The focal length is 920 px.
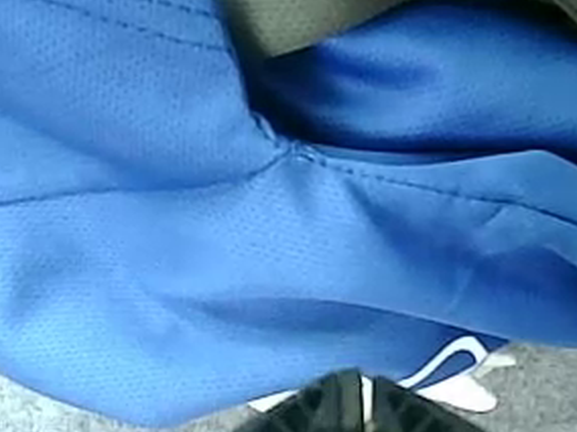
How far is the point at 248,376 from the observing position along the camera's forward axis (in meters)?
0.19

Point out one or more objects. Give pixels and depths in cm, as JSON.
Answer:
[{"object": "blue shirt", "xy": [378, 222], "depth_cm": 16.2}]

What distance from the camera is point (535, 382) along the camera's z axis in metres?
0.25

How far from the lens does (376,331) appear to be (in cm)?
17.7

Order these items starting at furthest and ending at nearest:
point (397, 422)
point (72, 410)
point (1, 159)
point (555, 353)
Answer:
1. point (72, 410)
2. point (555, 353)
3. point (1, 159)
4. point (397, 422)

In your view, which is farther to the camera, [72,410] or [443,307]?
[72,410]

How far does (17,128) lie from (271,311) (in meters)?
0.06

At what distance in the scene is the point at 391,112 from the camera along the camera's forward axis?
174 millimetres

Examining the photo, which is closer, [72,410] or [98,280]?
[98,280]

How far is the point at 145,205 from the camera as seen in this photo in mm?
182

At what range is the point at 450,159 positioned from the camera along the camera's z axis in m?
0.17

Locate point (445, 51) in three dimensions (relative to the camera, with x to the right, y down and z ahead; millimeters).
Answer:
(29, -30, 168)

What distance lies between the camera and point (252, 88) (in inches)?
6.67

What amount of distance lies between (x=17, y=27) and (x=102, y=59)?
0.01 m

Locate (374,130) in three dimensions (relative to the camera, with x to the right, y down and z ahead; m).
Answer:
(0.016, -0.016, 0.176)

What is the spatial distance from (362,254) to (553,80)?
50mm

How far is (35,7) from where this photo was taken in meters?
0.16
